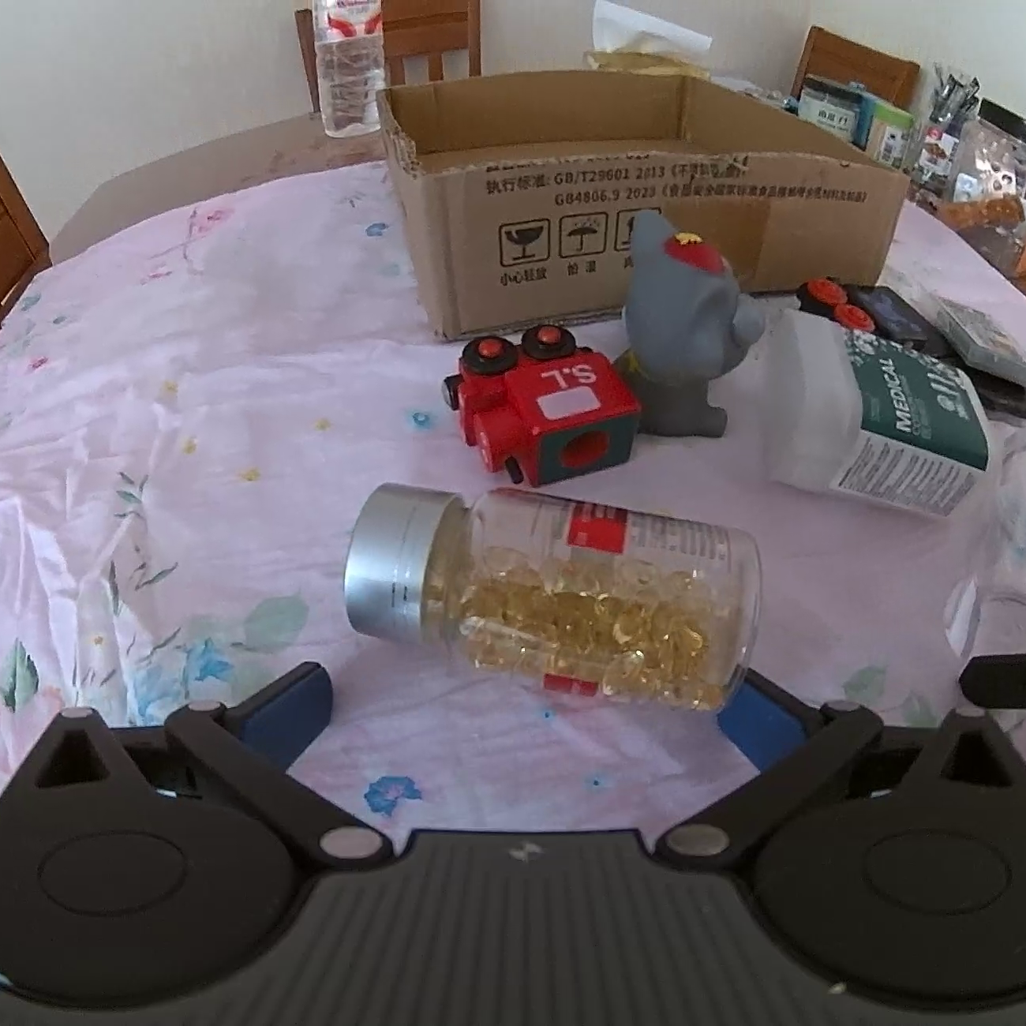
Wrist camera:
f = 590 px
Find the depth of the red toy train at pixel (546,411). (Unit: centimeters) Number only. 17.2
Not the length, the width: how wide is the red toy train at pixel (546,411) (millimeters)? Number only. 53
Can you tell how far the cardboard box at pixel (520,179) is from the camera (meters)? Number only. 0.184
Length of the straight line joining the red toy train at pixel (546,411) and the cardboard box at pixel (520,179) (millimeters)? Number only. 91
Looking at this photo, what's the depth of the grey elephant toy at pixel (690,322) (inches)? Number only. 6.1
